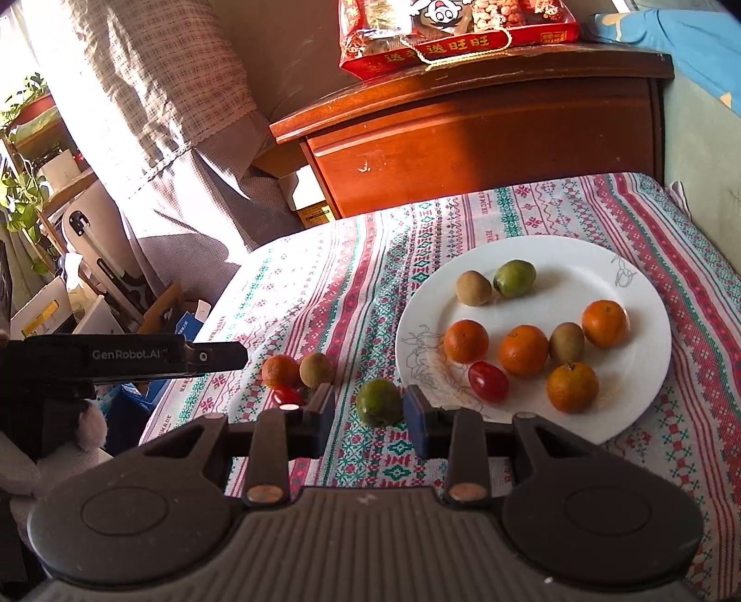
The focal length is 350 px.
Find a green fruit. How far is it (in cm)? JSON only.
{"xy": [378, 402], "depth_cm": 21.1}
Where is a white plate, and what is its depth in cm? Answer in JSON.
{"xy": [639, 278], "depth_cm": 20.2}
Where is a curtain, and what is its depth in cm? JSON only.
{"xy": [162, 116], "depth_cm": 44.9}
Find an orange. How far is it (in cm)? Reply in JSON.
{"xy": [280, 371], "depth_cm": 26.8}
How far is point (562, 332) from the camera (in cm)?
18.9
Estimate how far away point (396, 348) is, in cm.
24.9
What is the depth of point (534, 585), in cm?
3.3
